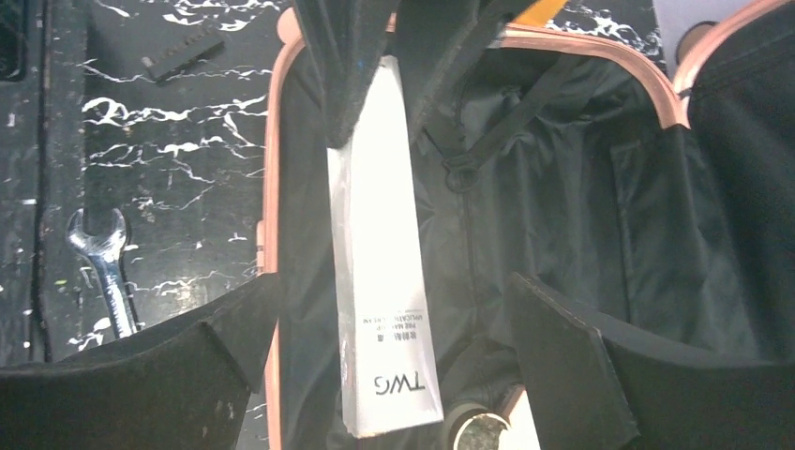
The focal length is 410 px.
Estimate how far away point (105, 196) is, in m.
0.37
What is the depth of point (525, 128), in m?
0.46
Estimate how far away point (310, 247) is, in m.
0.33
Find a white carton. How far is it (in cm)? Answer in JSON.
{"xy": [387, 363], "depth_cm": 14.8}
